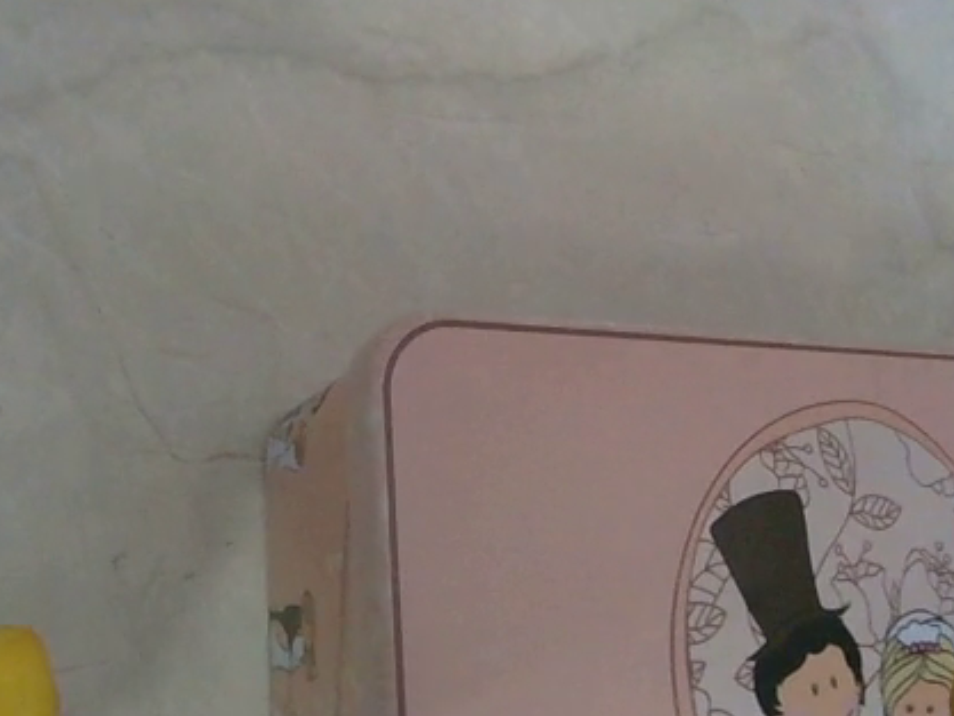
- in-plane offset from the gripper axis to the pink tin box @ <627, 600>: 2.5 cm to the right, then 5.1 cm down
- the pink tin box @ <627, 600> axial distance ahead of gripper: 6.7 cm
